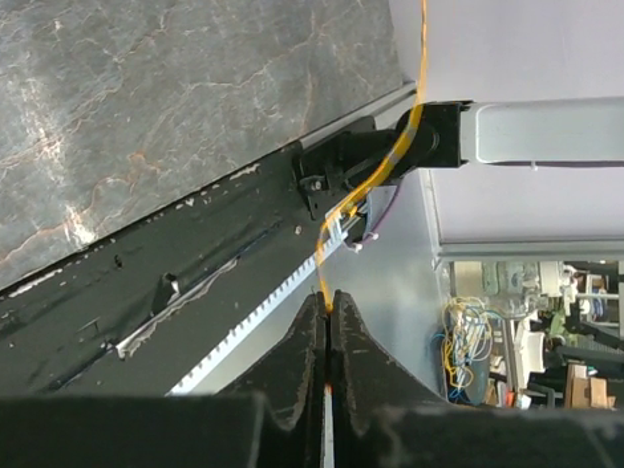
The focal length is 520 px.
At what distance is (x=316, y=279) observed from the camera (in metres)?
0.549

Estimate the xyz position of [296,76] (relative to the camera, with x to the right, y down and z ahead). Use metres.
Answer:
(-0.015, -0.159, 0.527)

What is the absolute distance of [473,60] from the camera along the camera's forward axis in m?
0.769

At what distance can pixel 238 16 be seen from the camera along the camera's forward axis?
1.469 ft

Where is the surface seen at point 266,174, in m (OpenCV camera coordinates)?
(-0.041, -0.054, 0.474)

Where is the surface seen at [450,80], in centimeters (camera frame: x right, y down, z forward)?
(21.4, -23.8, 79.6)

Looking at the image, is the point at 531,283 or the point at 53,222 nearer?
the point at 53,222

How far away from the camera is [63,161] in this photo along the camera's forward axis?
1.000 feet

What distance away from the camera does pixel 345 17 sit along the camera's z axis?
0.626 m

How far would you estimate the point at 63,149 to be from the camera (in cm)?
30.5

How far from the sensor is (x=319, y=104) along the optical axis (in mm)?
564

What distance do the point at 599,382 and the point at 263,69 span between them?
3.499 metres

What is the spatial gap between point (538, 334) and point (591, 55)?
2.950 ft

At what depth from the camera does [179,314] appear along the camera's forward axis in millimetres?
375

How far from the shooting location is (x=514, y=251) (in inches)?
33.15

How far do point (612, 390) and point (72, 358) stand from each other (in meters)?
3.602

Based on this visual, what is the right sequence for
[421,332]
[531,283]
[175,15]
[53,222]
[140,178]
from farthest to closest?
1. [531,283]
2. [421,332]
3. [175,15]
4. [140,178]
5. [53,222]

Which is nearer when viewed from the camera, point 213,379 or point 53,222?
point 53,222

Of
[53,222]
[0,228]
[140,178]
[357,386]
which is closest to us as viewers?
[357,386]

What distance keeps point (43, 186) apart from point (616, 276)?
0.933 m

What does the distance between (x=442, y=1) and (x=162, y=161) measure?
1.850 ft

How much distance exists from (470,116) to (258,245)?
0.748 feet

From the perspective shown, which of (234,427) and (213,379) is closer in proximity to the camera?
(234,427)
